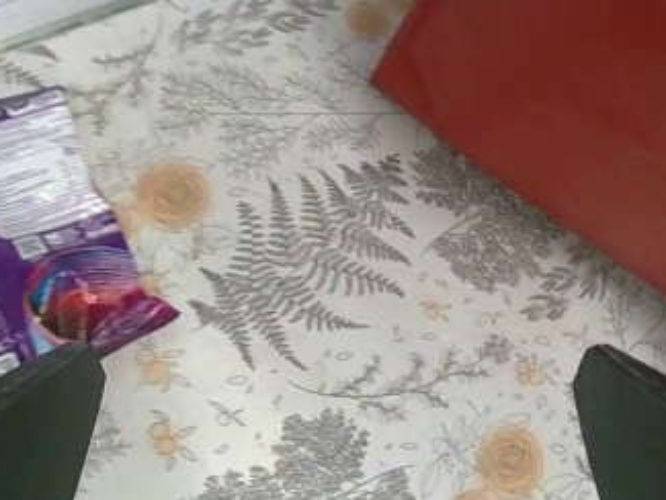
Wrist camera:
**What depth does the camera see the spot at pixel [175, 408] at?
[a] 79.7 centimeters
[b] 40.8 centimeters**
b

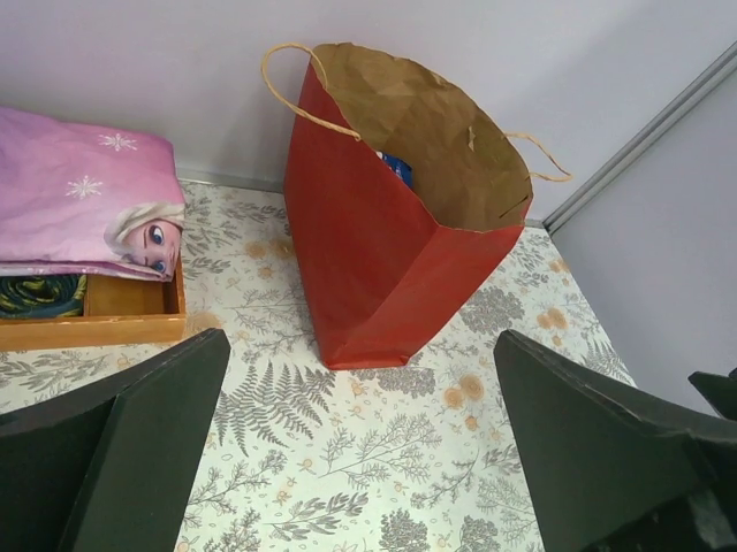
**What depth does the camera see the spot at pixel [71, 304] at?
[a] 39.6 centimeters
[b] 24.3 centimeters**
a

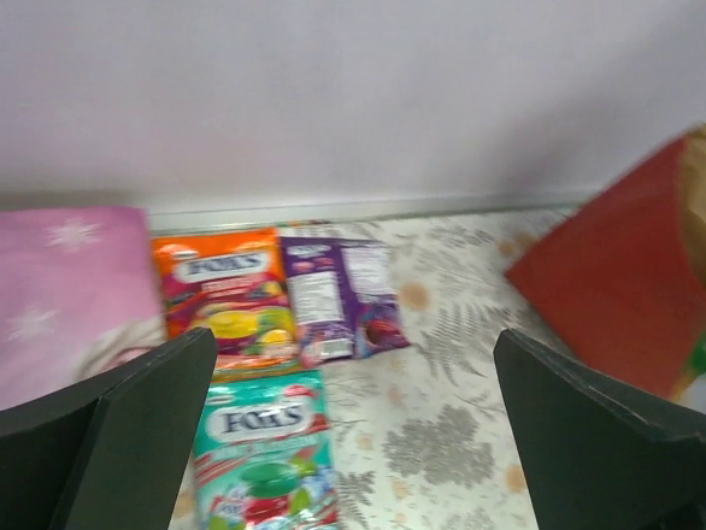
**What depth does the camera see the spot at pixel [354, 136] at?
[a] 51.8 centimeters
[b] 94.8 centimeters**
a

